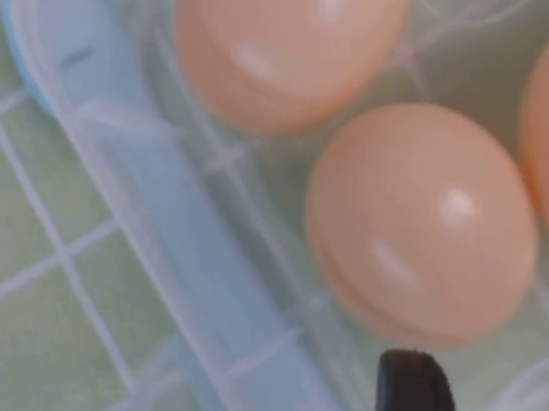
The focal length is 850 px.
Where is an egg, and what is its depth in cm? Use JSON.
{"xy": [292, 9], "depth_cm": 16.4}
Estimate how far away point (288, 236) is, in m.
0.207
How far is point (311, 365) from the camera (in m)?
0.200
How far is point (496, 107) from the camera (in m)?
0.195
